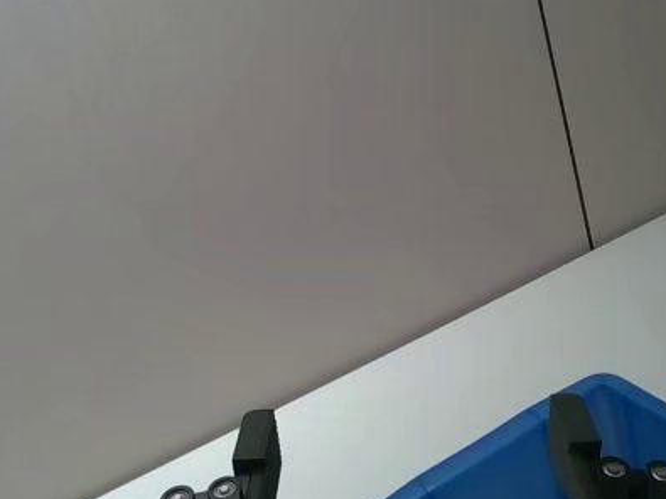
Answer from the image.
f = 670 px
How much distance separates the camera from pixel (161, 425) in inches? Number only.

22.3

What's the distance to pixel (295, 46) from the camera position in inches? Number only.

20.5

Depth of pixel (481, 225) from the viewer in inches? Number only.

24.5

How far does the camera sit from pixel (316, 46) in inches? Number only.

20.7

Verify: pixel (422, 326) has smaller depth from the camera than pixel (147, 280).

no

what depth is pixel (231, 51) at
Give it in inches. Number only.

19.9

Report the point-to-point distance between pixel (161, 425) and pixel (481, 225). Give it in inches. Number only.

13.0

